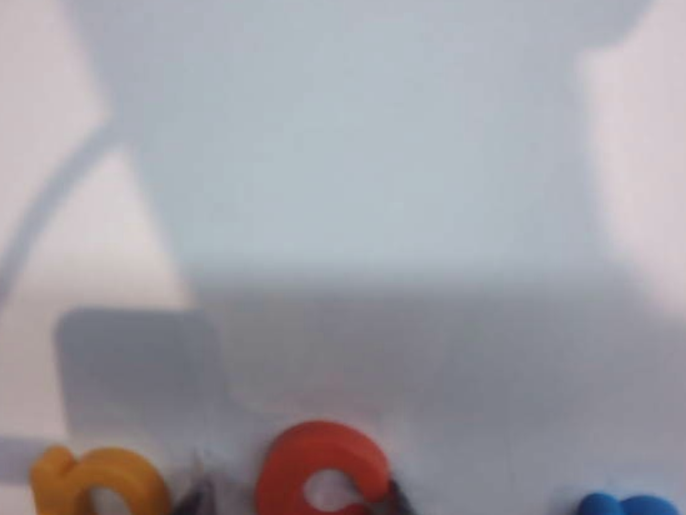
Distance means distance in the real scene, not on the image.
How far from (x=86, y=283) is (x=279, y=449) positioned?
4.3cm

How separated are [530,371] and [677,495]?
0.115 ft

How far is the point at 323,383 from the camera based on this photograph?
0.321 ft

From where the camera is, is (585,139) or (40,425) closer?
(585,139)

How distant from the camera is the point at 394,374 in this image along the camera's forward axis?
0.315 feet

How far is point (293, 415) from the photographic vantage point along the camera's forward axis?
10.0 cm

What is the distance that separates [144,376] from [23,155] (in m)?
0.04

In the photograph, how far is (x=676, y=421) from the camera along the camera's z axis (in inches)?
3.69

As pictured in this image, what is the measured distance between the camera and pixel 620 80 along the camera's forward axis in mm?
81

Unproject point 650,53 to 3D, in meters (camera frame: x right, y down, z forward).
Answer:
(0.043, -0.029, 0.080)

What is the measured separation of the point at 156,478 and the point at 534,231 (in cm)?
7.9

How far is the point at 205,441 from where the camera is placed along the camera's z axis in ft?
0.34

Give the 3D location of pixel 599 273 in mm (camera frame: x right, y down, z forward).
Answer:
(40, 2, 89)

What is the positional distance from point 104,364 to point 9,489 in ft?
0.11

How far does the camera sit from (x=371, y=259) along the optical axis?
0.09 metres

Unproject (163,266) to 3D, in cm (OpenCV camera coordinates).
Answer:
(-3.0, 0.2, 9.5)

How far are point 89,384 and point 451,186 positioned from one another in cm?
7.2

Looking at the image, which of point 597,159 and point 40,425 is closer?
point 597,159

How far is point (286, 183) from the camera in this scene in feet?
0.29

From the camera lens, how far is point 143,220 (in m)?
0.09
